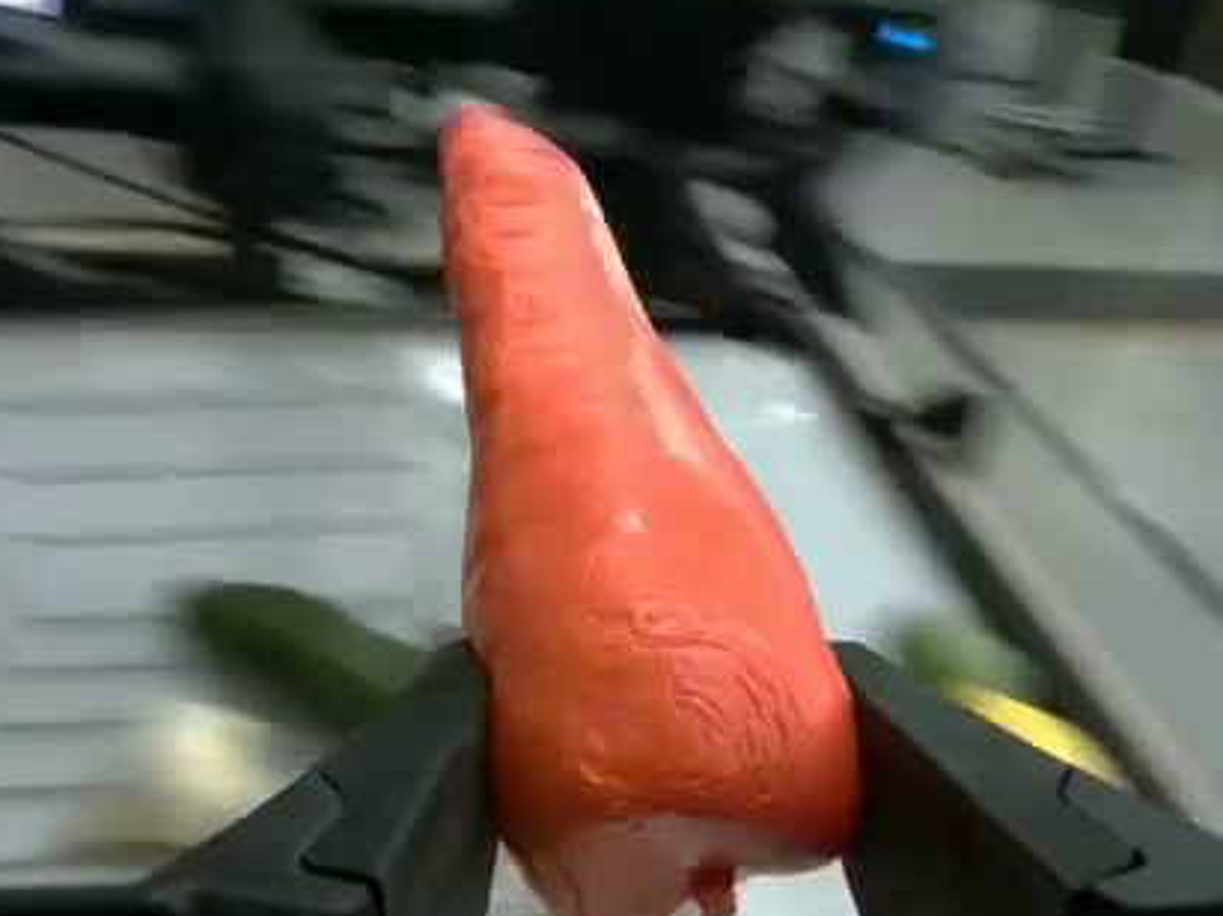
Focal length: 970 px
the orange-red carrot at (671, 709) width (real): 33 mm
